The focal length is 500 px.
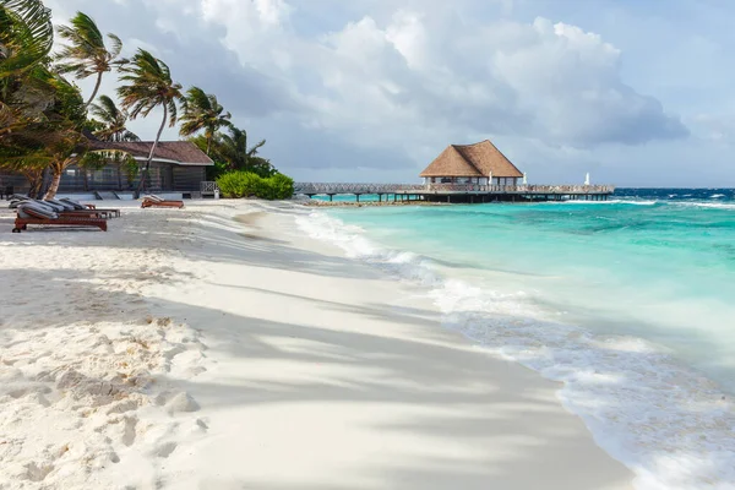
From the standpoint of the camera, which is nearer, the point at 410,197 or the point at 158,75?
the point at 158,75

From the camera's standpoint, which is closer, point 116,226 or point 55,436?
point 55,436

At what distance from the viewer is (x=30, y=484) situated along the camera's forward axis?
209 centimetres

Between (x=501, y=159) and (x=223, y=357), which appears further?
(x=501, y=159)

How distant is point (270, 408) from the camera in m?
3.04

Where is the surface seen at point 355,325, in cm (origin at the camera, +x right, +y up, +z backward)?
(-12, -83, -514)

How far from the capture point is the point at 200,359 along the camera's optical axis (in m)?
3.70

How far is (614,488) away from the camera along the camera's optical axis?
2504mm

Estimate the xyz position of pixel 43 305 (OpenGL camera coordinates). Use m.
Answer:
(-3.16, -0.59, -4.84)

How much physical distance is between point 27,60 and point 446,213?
2893cm

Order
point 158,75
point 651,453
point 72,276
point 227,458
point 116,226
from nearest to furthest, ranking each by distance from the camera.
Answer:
point 227,458, point 651,453, point 72,276, point 116,226, point 158,75

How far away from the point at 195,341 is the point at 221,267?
390 cm

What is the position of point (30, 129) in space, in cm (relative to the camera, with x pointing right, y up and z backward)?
(-851, 292, -1251)

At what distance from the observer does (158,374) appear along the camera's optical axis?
10.9 feet

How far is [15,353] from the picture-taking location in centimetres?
350

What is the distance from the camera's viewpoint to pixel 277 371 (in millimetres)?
3639

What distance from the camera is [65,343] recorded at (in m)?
3.77

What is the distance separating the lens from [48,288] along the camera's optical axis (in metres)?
5.57

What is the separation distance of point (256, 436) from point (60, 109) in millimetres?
16403

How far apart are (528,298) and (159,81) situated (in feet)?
89.9

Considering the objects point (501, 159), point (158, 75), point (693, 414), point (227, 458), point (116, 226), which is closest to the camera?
point (227, 458)

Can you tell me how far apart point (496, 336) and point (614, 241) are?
14.7m

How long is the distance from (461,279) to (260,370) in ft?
18.5
